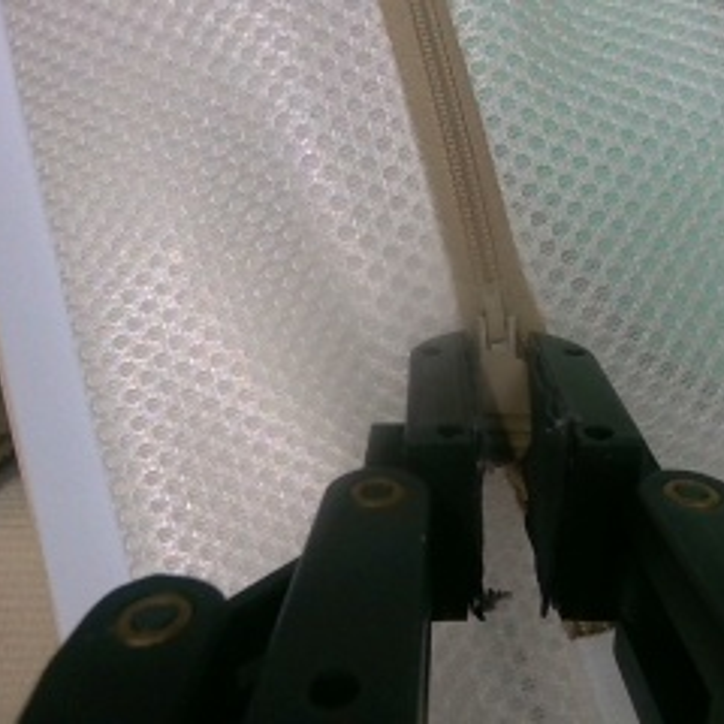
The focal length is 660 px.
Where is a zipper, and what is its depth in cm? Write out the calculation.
Pixel: (496, 297)
Opposite edges: (442, 230), (504, 215)
Apparent size = sqrt((504 - 442)^2 + (230 - 215)^2) = 64 px
Real size: about 1.2 cm
Distance = focal length * real size / apparent size = 660 * 1.2 / 64 = 12.4 cm
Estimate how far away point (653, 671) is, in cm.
6.9
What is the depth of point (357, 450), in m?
0.131
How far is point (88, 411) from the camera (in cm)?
13.1
